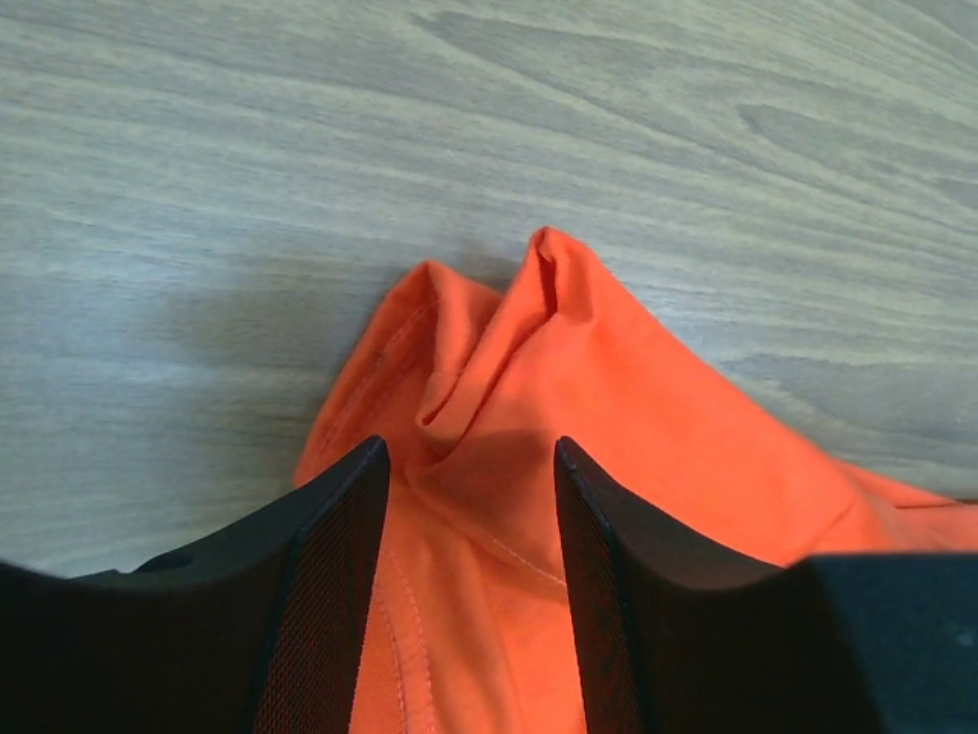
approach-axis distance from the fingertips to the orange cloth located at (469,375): 0.4 in
